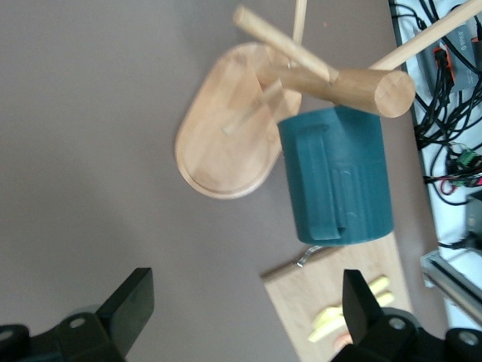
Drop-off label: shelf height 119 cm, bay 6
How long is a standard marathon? About 42.2 km
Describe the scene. A camera looks down on a grey-brown surface, with two black gripper fingers at the bottom edge. A wooden mug tree stands by a teal mug, with a wooden board holding some yellow items below it. Black cables and electronic parts lie along the right side.
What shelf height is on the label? 119 cm
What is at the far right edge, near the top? Black cables
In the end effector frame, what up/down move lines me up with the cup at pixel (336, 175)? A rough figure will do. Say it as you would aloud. Five centimetres up.
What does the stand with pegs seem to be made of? Wood
